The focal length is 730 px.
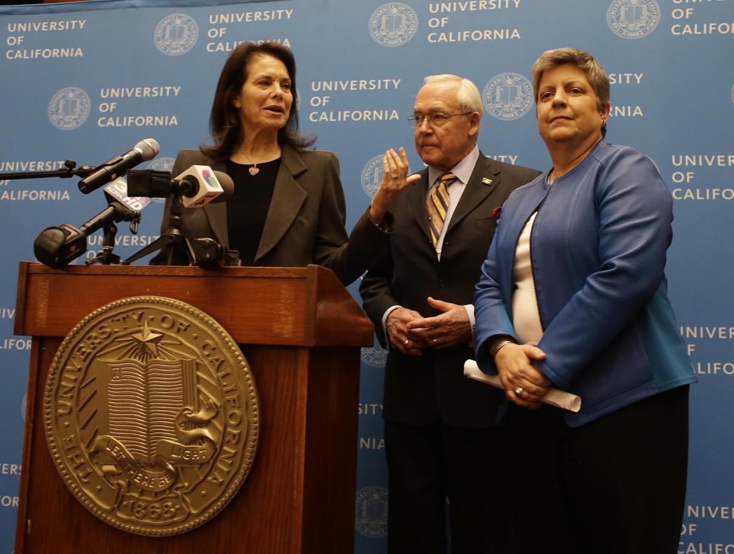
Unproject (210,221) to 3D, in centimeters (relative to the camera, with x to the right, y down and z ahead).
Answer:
(-45, -16, 210)

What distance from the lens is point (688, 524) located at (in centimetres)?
259

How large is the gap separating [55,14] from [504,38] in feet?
6.58

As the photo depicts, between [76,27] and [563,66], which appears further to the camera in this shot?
[76,27]

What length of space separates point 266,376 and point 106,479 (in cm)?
40

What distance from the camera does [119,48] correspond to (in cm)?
324

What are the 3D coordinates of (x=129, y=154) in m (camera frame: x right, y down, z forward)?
(-0.55, -0.28, 1.70)

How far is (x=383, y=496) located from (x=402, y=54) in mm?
1772

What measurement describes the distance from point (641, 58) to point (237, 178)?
163 cm

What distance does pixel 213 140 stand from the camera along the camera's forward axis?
7.71ft

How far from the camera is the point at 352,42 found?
3055 mm

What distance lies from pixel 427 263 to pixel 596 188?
2.13 ft

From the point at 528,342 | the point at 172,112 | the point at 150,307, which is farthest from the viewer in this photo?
the point at 172,112

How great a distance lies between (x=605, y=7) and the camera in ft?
9.32

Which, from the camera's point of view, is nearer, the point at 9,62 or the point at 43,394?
the point at 43,394

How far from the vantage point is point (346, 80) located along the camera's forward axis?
3041 mm

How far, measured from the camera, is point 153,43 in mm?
3217

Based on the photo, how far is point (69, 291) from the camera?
1.59 m

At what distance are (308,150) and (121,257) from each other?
1233mm

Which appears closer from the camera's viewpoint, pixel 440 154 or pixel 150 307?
pixel 150 307

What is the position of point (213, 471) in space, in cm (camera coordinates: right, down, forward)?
(-30, 38, 144)

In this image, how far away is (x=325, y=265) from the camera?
210 cm

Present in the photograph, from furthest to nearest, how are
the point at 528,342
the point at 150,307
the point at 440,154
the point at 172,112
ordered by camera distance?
the point at 172,112, the point at 440,154, the point at 528,342, the point at 150,307
